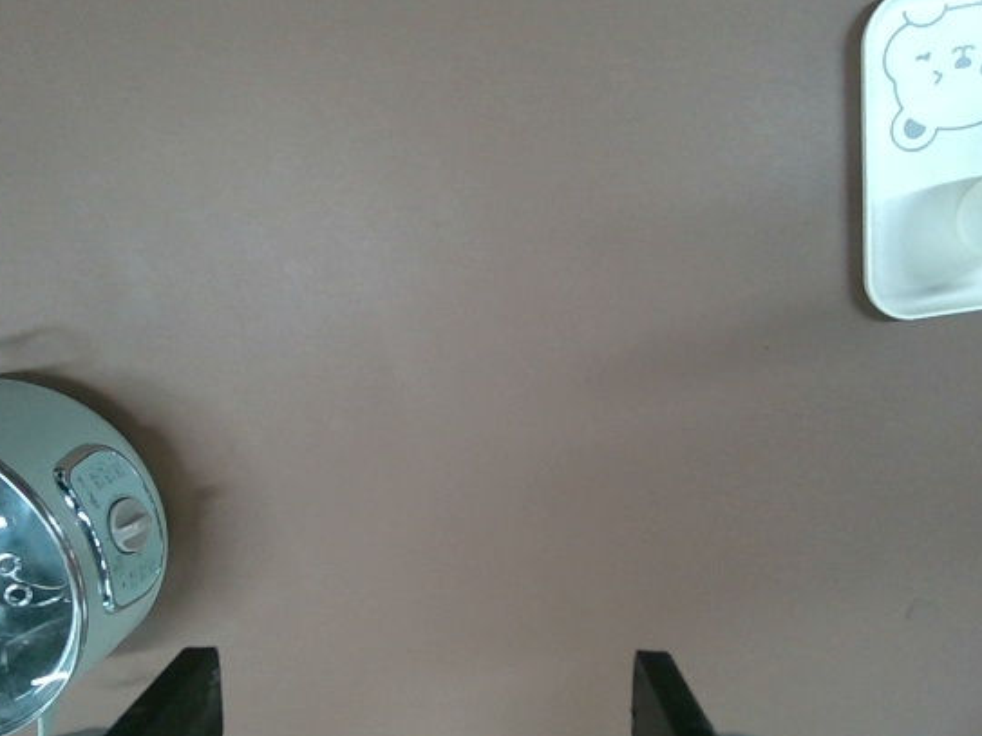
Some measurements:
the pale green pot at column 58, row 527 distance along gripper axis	0.287 metres
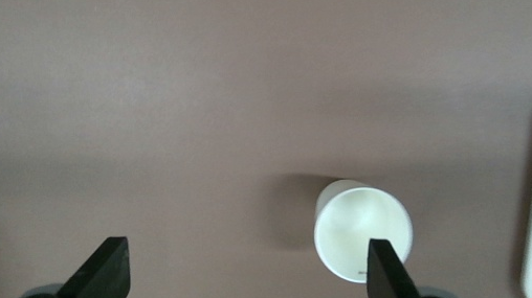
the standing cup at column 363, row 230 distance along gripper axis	0.228 metres
